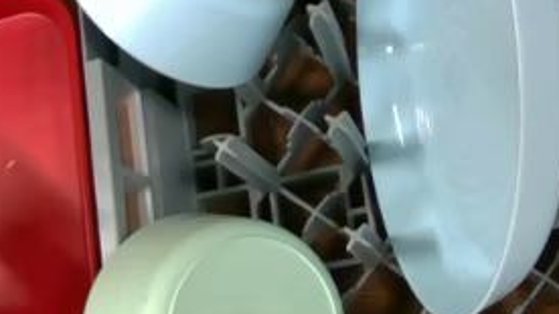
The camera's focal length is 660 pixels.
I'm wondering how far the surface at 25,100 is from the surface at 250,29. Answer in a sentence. Between the surface at 250,29 and the surface at 25,100, the distance is 8.0 in.
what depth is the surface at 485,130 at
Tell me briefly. The depth at the surface at 485,130 is 9.9 in.
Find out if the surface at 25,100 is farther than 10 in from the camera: Yes.
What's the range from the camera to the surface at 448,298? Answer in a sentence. The z-distance from the camera to the surface at 448,298 is 9.9 in.
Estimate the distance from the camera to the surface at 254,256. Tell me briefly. The surface at 254,256 is at a depth of 10.8 in.
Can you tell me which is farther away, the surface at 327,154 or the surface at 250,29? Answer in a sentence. Ranking the surface at 327,154 and the surface at 250,29 by depth, the farther comes out as the surface at 327,154.
